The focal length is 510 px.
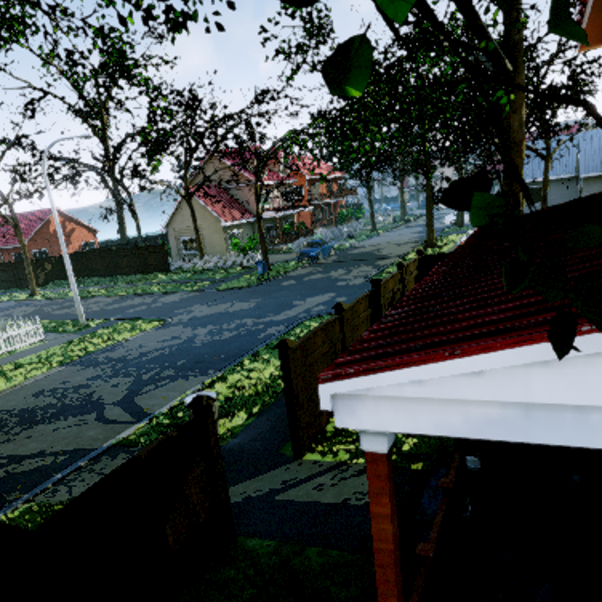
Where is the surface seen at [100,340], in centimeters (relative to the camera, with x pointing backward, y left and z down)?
(-2150, 856, 179)

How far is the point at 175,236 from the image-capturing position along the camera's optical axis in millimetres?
46827

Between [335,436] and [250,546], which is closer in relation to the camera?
[250,546]

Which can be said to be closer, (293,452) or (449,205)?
(449,205)

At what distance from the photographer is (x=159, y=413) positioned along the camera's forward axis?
12.5 meters

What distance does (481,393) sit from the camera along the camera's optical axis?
8.19 ft

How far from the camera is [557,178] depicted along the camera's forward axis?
4700 centimetres

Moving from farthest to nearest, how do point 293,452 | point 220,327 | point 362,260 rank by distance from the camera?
1. point 362,260
2. point 220,327
3. point 293,452

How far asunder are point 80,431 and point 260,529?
22.4 feet

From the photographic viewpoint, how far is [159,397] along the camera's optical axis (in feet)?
45.0

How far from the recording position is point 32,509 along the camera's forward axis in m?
8.61

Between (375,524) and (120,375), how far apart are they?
14642 mm

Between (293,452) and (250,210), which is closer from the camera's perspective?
(293,452)

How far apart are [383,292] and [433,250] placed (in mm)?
22825

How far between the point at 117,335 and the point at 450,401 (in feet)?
70.3

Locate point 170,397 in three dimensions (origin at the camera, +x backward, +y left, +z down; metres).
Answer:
(-13.66, 3.57, 2.72)

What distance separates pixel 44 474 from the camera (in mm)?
9978

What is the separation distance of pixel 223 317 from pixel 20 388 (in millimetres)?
9211

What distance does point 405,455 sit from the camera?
8668mm

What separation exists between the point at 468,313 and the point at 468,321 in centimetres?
22

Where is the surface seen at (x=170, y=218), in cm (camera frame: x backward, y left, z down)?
(-4652, 1163, -696)

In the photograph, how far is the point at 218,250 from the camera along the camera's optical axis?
1784 inches

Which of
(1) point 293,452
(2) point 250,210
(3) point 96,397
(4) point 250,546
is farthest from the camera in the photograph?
(2) point 250,210
